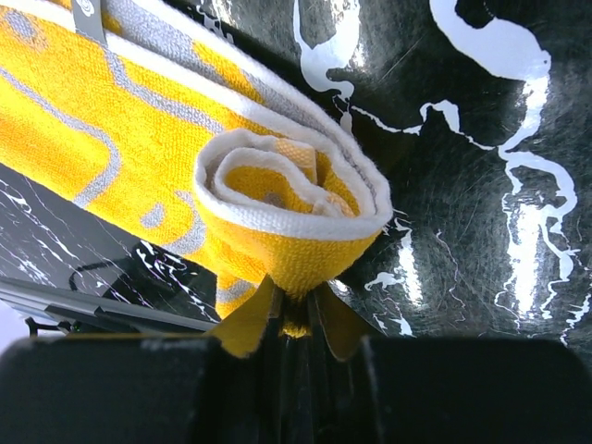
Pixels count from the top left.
How far is the spot at <487, 130> away from the spot at <518, 222> (m)? Round it.
That's roughly 0.04 metres.

Which of these two is further from the camera: the spot at <518, 222>, the spot at <390, 34>?
Probably the spot at <518, 222>.

How far off is the spot at <440, 100> from whoever took this picture (m)? Round it.
It's roughly 0.10 metres from the lens.

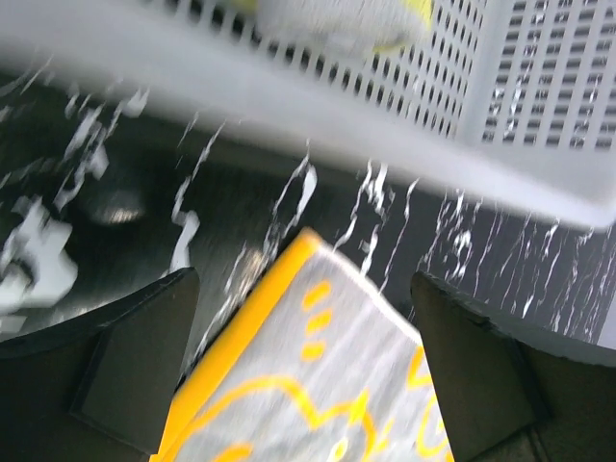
How far is the spot at <52, 163> away from the spot at <442, 283> (m)? Round it.
That's roughly 0.15 metres.

Which of these two is further from the camera: the spot at <509, 373>, the spot at <442, 283>?
Probably the spot at <442, 283>.

How far off is the spot at <185, 324> from whoever took this picture (m)? Round it.
It's roughly 0.14 metres from the lens.

